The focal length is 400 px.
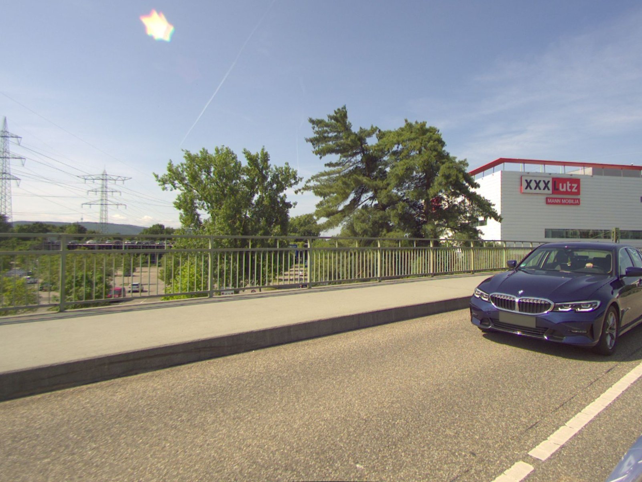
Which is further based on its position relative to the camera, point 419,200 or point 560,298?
point 419,200

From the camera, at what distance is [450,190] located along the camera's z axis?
19.3 meters

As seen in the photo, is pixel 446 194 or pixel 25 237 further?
pixel 446 194

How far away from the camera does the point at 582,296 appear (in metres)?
4.97

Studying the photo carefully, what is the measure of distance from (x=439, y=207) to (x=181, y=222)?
110ft

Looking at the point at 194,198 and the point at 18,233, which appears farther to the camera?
the point at 194,198

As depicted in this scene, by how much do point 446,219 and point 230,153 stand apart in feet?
110

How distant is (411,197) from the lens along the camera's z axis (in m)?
20.1

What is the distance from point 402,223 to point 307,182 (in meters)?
6.91

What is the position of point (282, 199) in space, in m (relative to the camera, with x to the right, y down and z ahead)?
(-4.80, -5.04, 50.10)

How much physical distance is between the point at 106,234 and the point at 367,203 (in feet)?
59.2

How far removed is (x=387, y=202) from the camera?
22.0 m

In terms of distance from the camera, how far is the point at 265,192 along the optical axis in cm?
4725

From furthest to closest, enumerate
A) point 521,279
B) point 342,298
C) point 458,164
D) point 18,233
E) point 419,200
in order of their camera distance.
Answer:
point 419,200 > point 458,164 > point 342,298 > point 18,233 > point 521,279

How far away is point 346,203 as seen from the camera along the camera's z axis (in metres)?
26.9

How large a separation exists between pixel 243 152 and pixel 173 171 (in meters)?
7.91

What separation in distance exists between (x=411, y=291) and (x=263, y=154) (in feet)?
129

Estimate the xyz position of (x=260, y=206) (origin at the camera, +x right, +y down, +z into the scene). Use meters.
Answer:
(-7.11, -3.97, 47.19)

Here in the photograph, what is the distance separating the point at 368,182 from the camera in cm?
2259

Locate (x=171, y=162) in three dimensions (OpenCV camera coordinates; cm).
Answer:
(-1677, -848, 4515)

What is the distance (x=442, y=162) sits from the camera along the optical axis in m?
20.8

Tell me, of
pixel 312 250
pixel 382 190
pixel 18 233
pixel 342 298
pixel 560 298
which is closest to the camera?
pixel 560 298

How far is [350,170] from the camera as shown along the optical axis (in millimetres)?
25529
